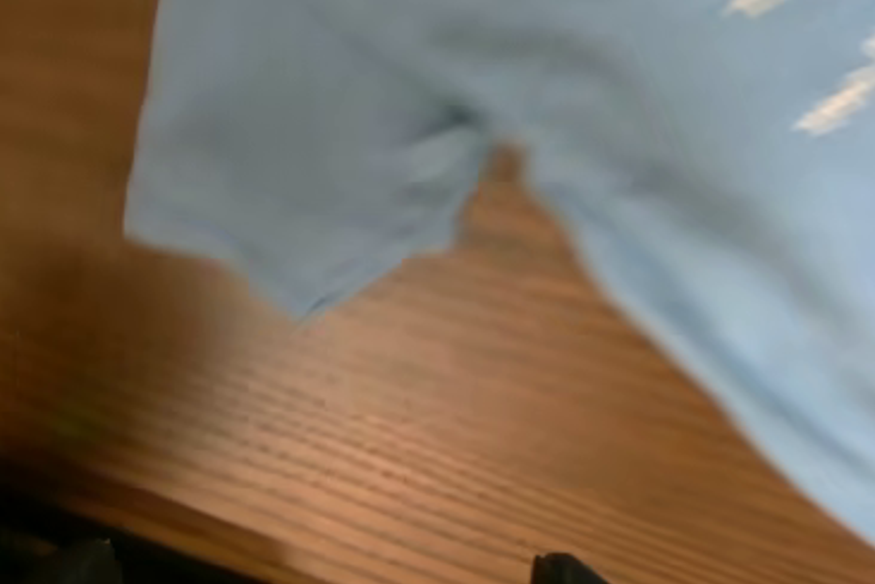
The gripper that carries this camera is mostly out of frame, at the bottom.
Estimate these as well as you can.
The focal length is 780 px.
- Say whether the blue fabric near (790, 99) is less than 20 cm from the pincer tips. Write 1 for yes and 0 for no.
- 1
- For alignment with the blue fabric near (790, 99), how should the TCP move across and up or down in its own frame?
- right: 11.4 cm; up: 3.5 cm
